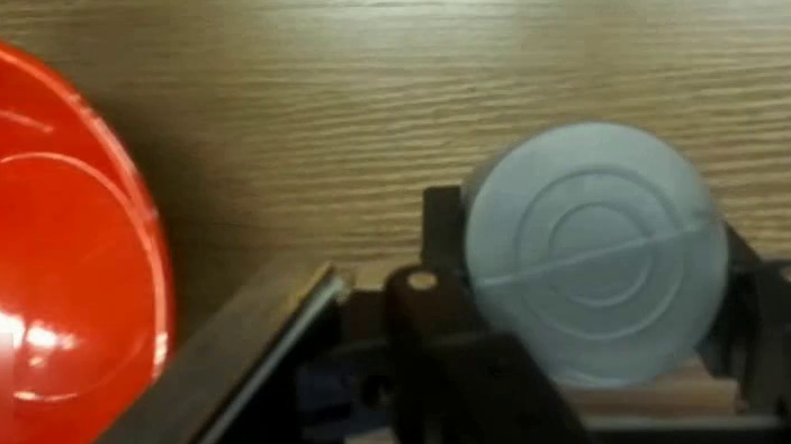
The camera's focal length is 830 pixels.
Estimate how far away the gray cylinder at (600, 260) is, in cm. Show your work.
Actual size ≈ 4.4 cm
Edges: (537, 134), (658, 376)
Size in pixels = √((658 - 537)² + (376 - 134)²) = 271 px
Depth = focal length × actual size / size in pixels = 830 × 4.4 / 271 = 13.5 cm
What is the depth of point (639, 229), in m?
0.135
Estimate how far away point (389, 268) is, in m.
0.257
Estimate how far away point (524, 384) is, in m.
0.095
